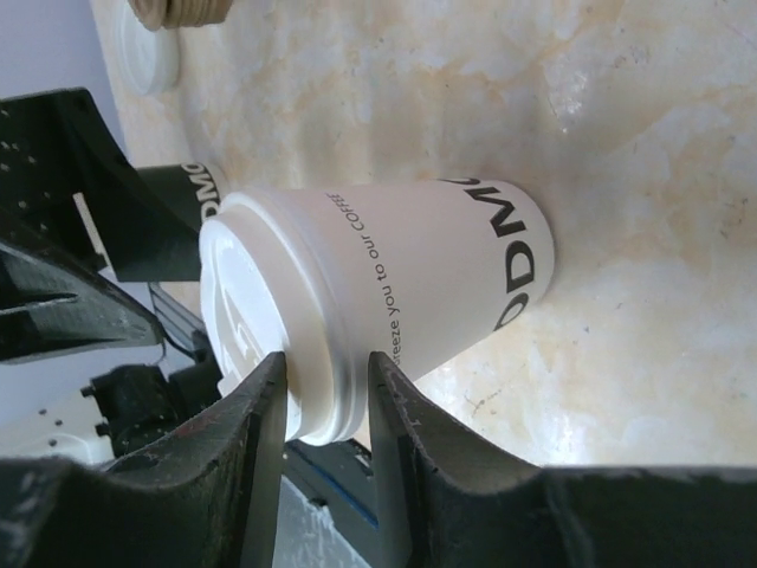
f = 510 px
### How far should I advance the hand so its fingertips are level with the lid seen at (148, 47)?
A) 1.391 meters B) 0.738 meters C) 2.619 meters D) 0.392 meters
D) 0.392 meters

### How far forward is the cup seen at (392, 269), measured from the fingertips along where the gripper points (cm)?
2.2 centimeters

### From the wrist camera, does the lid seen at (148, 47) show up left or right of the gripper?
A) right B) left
B) left

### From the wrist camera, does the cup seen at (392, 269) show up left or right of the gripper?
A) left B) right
B) right

